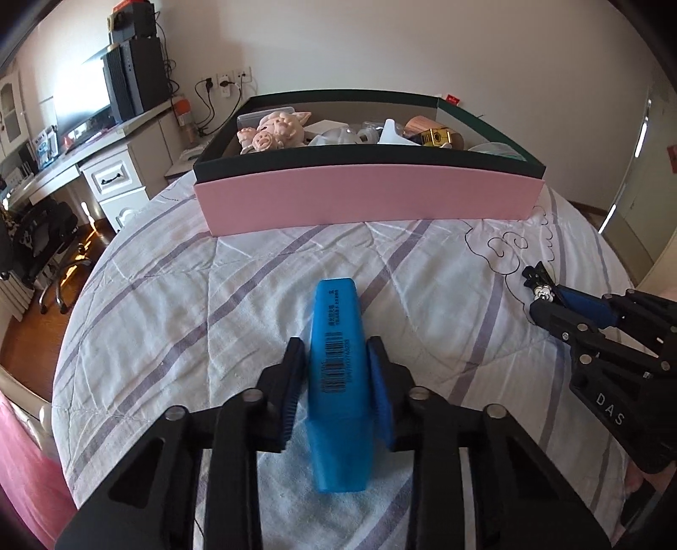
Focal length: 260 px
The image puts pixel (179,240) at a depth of 17.1 centimeters.
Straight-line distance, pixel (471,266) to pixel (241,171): 15.9 centimeters.
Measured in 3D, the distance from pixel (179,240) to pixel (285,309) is 10.8 centimeters.
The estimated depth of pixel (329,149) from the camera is 14.2 centimeters.
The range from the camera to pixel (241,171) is 14.5 centimeters.
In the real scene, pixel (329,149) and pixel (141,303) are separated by 15.2 centimeters, point to point.
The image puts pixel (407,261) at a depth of 15.8 centimeters.
